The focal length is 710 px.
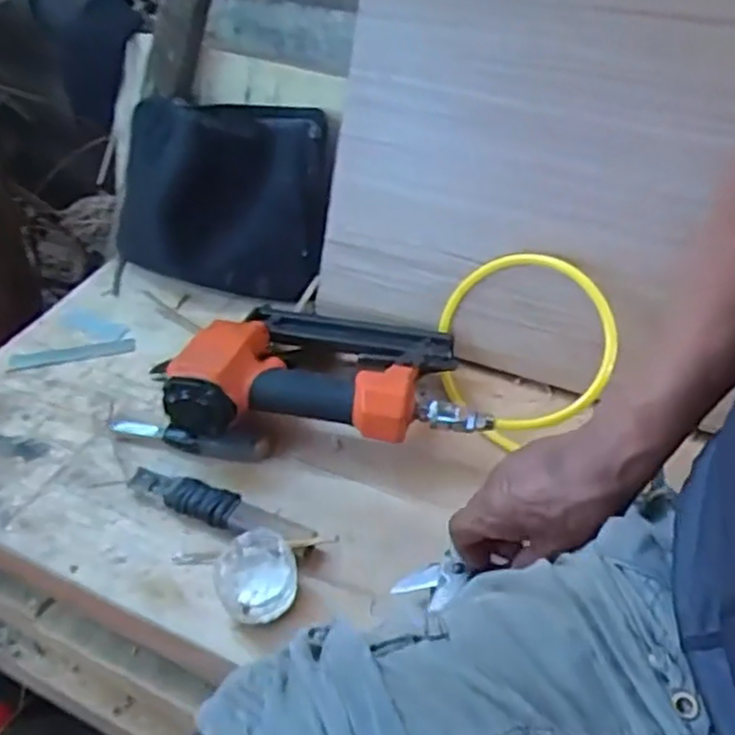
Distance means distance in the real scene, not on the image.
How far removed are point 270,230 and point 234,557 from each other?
0.327m

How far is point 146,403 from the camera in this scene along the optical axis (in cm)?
63.4

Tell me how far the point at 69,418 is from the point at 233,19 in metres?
0.483

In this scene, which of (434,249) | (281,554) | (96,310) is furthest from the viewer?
(96,310)

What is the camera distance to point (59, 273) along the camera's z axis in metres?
1.294

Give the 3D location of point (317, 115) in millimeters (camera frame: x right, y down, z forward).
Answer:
(-51, -256, 718)

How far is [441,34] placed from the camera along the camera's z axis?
577 mm

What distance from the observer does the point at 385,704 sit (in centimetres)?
31.7

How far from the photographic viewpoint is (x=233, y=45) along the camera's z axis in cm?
80.6

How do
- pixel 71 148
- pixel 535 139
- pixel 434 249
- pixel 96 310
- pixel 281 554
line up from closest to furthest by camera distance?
pixel 281 554, pixel 535 139, pixel 434 249, pixel 96 310, pixel 71 148

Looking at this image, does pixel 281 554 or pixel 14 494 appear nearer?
pixel 281 554

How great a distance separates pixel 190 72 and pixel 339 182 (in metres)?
0.229

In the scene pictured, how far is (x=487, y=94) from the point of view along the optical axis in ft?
1.899

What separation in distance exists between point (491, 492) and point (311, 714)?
0.178 metres

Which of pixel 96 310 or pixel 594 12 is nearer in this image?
pixel 594 12

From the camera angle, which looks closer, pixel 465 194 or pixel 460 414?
pixel 460 414

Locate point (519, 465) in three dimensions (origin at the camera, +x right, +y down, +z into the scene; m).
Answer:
(0.094, 0.061, 0.437)

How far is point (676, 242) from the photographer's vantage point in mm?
552

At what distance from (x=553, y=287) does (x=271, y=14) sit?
457 mm

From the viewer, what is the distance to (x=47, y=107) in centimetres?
124.7

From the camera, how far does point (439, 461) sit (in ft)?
1.859

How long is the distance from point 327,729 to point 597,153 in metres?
0.454

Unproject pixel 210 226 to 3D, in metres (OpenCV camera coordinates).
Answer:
(-0.149, -0.134, 0.673)
